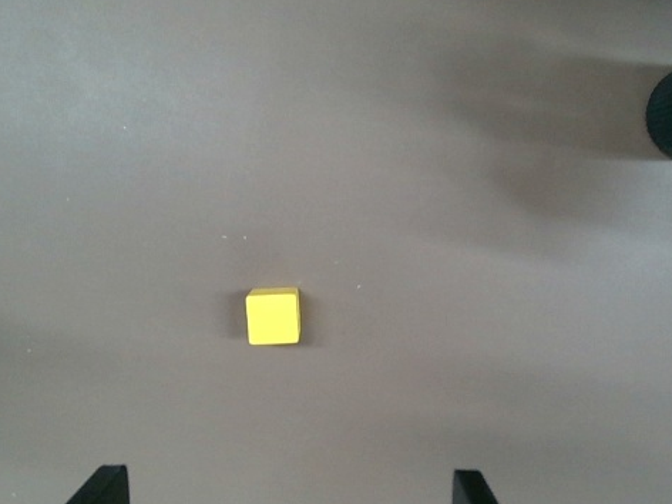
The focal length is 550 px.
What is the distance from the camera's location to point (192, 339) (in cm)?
59.3

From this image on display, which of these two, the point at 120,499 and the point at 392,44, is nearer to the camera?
the point at 120,499

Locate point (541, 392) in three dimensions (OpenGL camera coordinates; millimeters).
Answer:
(230, -157, -608)

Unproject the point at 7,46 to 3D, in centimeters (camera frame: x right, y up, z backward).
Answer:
(-33.2, 20.8, -56.1)

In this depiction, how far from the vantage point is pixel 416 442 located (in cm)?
60.9

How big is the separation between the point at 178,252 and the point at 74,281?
11.6cm

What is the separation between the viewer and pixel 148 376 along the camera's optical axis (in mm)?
595

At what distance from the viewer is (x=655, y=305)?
1.978 feet

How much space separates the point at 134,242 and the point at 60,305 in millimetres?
107

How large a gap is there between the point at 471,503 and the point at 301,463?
20.50 inches

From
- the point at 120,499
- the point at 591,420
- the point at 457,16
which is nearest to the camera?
the point at 120,499

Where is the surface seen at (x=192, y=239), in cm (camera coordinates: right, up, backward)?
(-15.1, 1.2, -58.3)

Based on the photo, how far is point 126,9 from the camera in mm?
562

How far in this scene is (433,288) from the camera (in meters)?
0.595

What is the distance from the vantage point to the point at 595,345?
0.605m

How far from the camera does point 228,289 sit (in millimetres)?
589

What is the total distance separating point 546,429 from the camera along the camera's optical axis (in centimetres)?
61.2

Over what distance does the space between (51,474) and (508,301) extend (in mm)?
546

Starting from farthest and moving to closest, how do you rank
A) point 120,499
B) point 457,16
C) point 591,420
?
point 591,420, point 457,16, point 120,499

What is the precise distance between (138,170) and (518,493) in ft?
1.815

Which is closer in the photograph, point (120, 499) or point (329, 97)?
point (120, 499)

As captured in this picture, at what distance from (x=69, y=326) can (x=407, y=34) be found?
471 millimetres
